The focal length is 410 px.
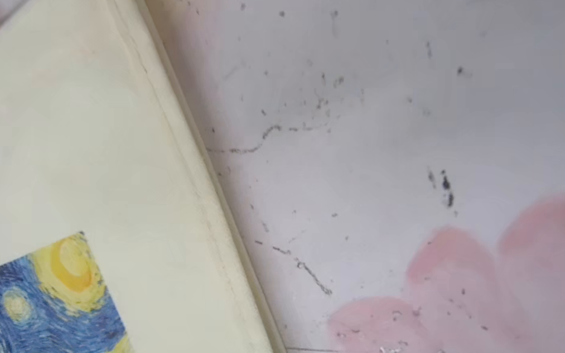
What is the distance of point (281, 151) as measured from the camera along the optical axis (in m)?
0.166

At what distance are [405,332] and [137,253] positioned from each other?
115mm

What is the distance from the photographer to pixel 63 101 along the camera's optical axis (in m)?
0.163

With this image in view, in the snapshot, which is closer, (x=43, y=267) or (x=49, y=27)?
(x=49, y=27)

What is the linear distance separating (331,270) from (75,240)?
0.118 meters

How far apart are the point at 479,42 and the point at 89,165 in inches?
6.22

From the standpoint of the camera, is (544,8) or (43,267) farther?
(43,267)

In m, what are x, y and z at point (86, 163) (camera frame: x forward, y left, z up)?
(0.172, 0.089, 0.006)

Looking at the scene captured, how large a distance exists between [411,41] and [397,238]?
67mm

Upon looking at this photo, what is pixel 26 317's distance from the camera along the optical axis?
193mm

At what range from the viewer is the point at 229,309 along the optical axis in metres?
0.168

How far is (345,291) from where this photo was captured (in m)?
0.170

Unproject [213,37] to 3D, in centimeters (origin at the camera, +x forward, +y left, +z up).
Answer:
(16.4, 2.9, 5.3)

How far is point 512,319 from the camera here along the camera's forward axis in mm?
161

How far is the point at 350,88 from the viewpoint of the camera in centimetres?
15.9

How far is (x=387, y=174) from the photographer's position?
16.1 cm

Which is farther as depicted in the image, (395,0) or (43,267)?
(43,267)
